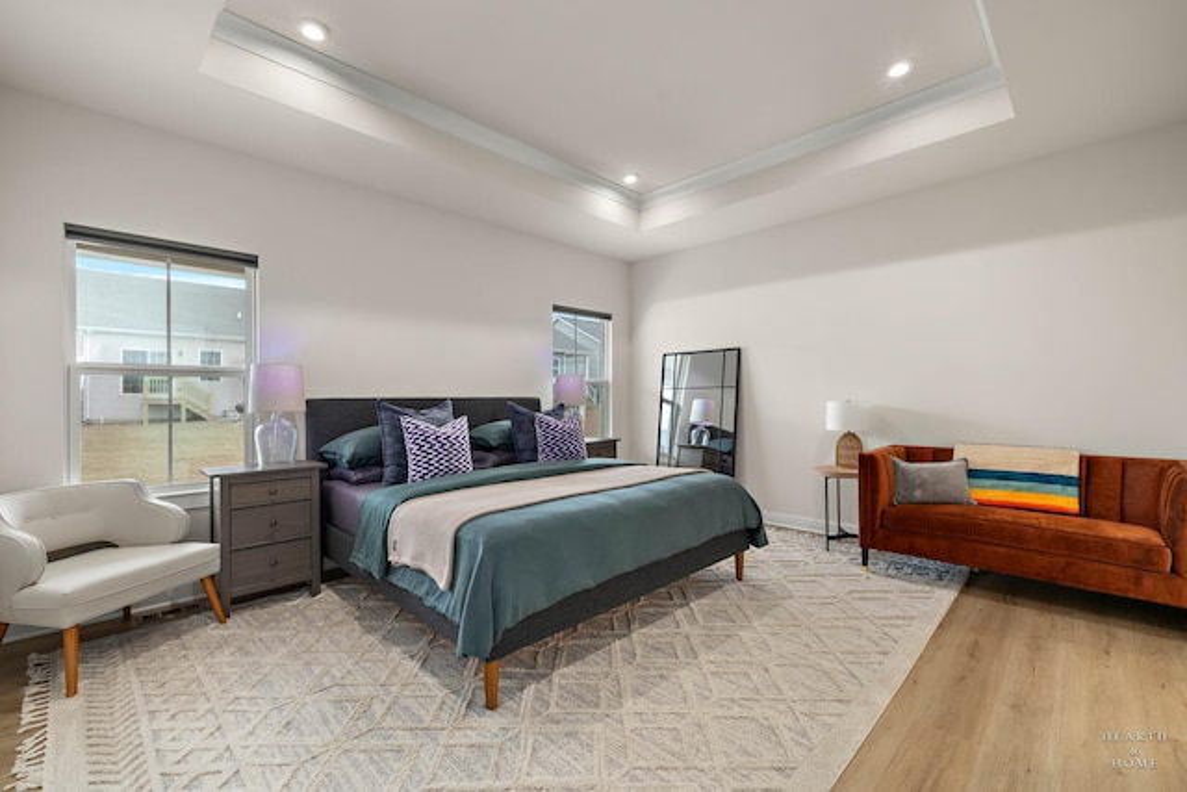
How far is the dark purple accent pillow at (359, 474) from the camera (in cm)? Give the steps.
Edges: (329, 476), (383, 475)
Real size: about 34.6 cm
Size in pixels = sqrt((383 - 329)^2 + (476 - 475)^2) = 54 px
Focal length: about 520 px
Depth = focal length * real size / size in pixels = 520 * 34.6 / 54 = 333.2 cm
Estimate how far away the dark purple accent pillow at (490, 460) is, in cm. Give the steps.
Edges: (472, 459), (514, 456)
Real size: about 32.2 cm
Size in pixels = sqrt((514 - 472)^2 + (459 - 456)^2) = 42 px
Depth = focal length * real size / size in pixels = 520 * 32.2 / 42 = 398.7 cm
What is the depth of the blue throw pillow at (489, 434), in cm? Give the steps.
Edges: (469, 434), (512, 434)
Real size: about 33.2 cm
Size in pixels = 512 - 469 = 43 px
Depth = focal length * real size / size in pixels = 520 * 33.2 / 43 = 401.5 cm
